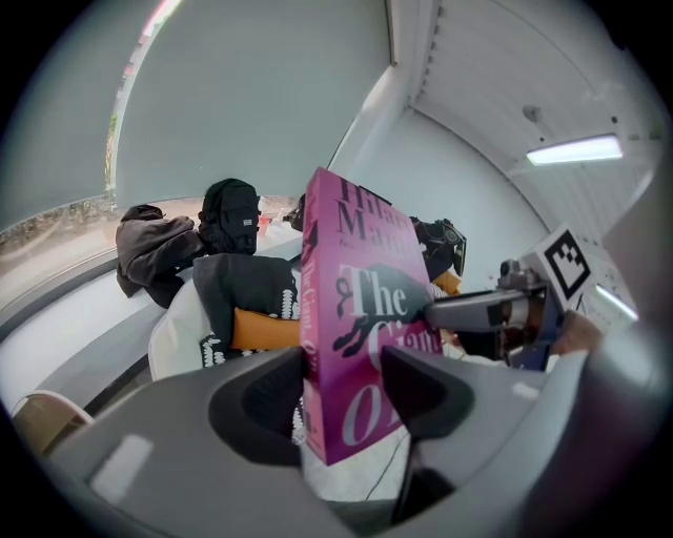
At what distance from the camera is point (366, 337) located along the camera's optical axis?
10.0cm

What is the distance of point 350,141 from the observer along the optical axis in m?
1.457

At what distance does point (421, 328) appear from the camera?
12.4 cm

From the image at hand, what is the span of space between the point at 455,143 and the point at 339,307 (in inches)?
132.22

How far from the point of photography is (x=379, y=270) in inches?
4.76

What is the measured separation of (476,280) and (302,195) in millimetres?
3311

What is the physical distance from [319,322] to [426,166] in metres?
3.031

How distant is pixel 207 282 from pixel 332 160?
1715 millimetres

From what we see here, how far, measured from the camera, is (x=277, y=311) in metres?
0.727

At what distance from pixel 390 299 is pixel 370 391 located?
0.067 m

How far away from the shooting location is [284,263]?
80.9 centimetres

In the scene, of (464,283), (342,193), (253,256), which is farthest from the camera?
(464,283)

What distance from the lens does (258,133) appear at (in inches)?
25.14

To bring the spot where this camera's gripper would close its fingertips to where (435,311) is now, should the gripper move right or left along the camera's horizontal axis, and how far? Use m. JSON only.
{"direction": "right", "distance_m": 0.084}

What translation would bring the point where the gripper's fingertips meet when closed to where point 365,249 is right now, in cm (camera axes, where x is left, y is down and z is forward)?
(-1.2, -6.8, 1.1)

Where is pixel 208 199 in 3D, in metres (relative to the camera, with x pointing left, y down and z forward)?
(0.652, -0.347, 0.616)

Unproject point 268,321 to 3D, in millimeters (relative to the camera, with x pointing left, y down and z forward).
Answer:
(313, 230, 642)

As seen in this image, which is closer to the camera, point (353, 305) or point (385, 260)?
point (353, 305)

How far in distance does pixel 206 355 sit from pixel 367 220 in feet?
2.485

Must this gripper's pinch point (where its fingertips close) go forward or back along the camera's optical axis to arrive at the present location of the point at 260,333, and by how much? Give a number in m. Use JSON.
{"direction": "forward", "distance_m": 0.498}

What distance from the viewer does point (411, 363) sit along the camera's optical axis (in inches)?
2.56

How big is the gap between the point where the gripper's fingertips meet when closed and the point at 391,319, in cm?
3.4

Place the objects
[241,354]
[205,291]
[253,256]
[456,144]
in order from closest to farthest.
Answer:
[205,291] < [241,354] < [253,256] < [456,144]

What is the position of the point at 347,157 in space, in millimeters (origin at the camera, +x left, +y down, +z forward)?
(-81, -1234, 1536)

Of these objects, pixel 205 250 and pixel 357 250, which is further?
pixel 205 250

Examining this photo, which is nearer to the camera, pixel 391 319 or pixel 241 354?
pixel 391 319

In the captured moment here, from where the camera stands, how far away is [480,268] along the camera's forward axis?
2407 millimetres
